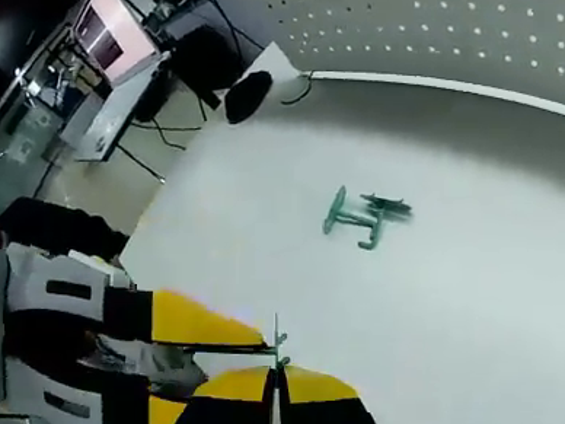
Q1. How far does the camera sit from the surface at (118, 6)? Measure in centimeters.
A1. The surface at (118, 6) sits about 45.6 centimeters away.

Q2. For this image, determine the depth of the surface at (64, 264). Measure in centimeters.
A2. About 10.5 centimeters.

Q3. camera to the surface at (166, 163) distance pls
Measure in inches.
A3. 90.1 inches or so.

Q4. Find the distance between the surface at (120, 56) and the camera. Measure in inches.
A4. 23.7 inches, roughly.

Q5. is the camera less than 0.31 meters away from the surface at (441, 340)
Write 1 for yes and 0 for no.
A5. 1

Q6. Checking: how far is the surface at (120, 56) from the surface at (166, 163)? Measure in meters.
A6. Just about 1.766 meters.

